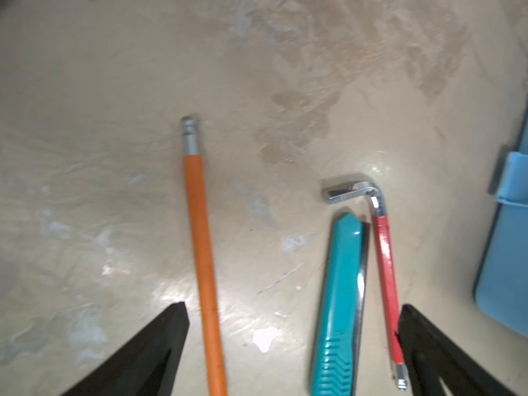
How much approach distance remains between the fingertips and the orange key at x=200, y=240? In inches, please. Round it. about 2 in
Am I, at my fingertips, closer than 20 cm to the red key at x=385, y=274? yes
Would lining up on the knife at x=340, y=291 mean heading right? yes
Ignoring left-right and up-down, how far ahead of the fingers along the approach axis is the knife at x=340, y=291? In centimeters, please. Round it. about 6 cm
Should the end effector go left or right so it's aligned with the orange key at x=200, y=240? left
